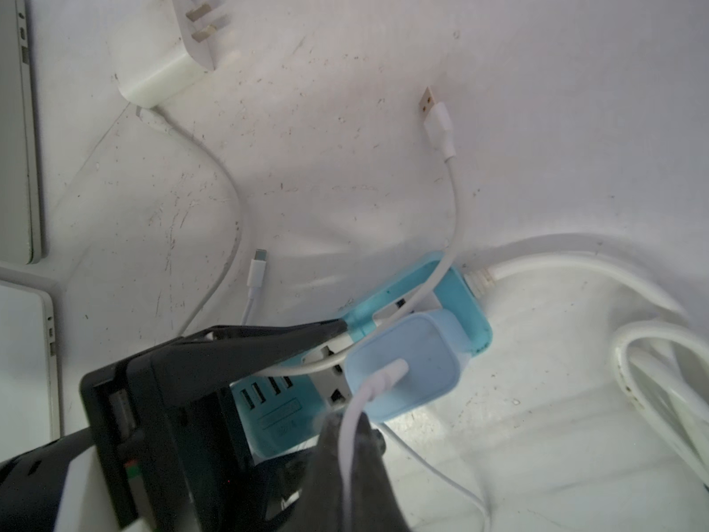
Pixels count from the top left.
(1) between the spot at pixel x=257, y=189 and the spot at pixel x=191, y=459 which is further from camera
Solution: the spot at pixel x=257, y=189
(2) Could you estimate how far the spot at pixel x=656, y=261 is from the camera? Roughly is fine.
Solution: 150 millimeters
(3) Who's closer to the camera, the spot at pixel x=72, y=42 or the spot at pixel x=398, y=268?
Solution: the spot at pixel x=398, y=268
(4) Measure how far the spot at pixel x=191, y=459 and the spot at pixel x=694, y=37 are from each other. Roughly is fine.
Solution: 275 millimeters
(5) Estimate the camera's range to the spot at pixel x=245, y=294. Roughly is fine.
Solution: 210 millimeters
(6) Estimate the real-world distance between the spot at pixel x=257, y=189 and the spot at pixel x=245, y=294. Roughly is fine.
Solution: 69 millimeters
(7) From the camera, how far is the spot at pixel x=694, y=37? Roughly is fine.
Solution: 137 millimeters
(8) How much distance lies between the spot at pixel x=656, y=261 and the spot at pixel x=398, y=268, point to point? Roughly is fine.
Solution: 124 millimeters
